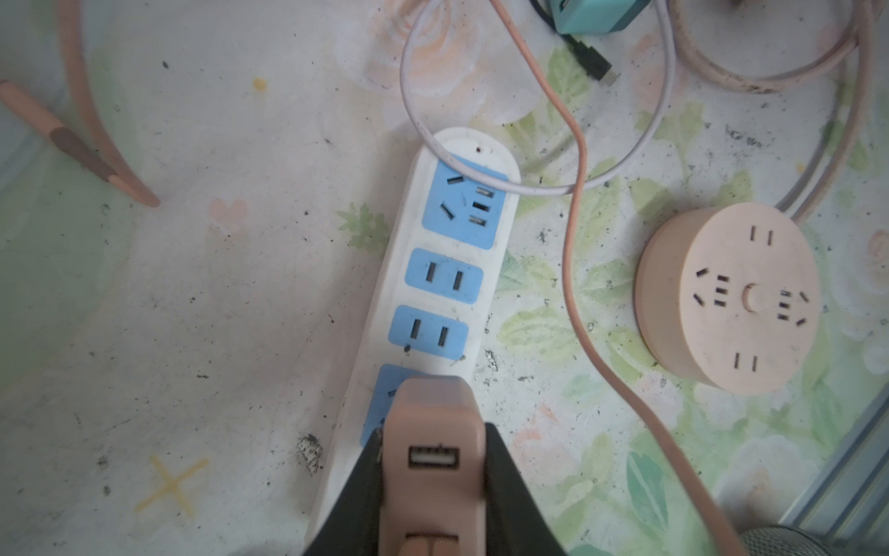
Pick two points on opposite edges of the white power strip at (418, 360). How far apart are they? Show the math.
True size ≈ 5.1 cm
Opposite edges: (360, 343), (471, 376)
Size in the image = √((471 - 360)² + (376 - 343)²) = 116 px
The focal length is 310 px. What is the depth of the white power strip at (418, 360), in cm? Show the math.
Depth = focal length × true size / size in the image = 310 × 5.1 / 116 = 13.6 cm
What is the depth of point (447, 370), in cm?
13.8
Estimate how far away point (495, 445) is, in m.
0.083
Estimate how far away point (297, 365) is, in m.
0.152
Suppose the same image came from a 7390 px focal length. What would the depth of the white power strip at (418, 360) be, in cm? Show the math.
Depth = focal length × true size / size in the image = 7390 × 5.1 / 116 = 324.9 cm
